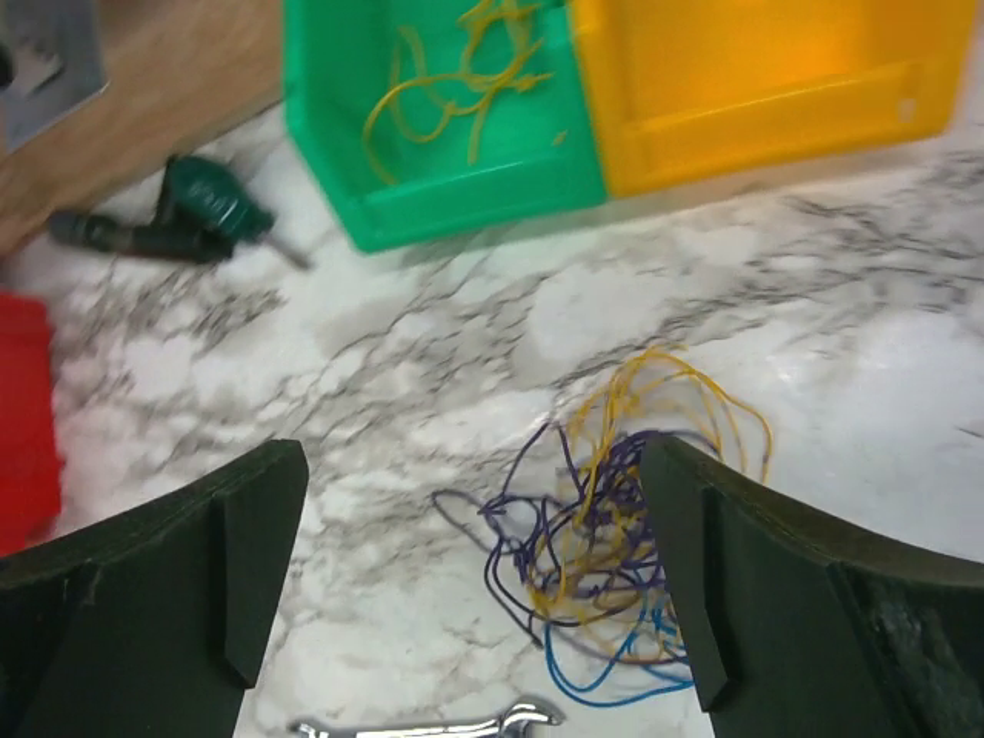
[request] If you cut the photo in half but wanted to keep the yellow bin near 704,88, which half would you throw away, right or left?
(A) right
(B) left
[reply] B
[request] To reach the yellow bin near 704,88 from the image centre, should the gripper move towards or away from the image's right edge?
(A) away from
(B) towards
[reply] B
